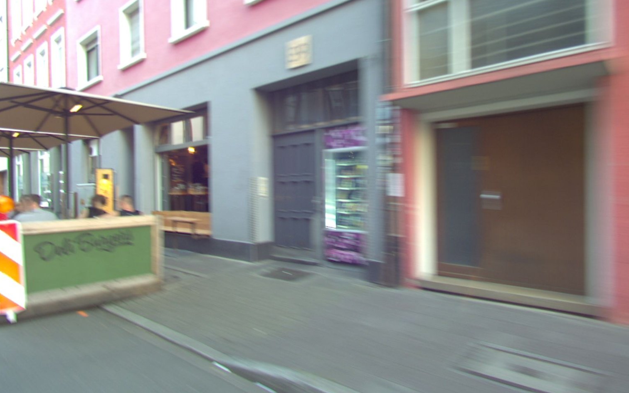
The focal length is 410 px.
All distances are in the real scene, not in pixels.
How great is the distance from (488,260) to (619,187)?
5.23ft

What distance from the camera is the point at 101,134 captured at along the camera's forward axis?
8.30 metres

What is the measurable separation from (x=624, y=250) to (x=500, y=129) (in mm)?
1779

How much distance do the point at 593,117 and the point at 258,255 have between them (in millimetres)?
5394

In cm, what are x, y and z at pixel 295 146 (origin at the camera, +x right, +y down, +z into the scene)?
(-35, -89, 761)

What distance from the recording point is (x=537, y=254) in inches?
190

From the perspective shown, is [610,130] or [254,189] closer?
[610,130]

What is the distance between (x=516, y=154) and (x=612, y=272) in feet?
5.04

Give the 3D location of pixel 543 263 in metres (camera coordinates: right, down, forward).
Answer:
(2.55, 0.73, 4.76)

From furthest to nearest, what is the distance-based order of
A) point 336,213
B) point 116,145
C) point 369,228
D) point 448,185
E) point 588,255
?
point 116,145
point 336,213
point 369,228
point 448,185
point 588,255

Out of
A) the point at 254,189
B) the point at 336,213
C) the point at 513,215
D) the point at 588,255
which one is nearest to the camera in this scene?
the point at 588,255

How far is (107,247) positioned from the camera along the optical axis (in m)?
5.57

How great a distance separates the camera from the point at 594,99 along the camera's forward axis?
14.4ft

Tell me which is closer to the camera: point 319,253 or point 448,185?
point 448,185

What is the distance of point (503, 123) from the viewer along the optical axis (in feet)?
16.5

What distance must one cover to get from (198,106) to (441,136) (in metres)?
5.50

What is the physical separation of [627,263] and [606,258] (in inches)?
7.0

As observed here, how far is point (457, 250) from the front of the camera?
5420 millimetres

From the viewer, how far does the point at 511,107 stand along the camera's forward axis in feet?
15.8

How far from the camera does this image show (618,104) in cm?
399

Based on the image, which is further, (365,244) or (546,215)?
(365,244)

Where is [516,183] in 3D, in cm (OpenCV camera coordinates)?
(234, -15, 493)

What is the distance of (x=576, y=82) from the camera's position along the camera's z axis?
14.1 feet
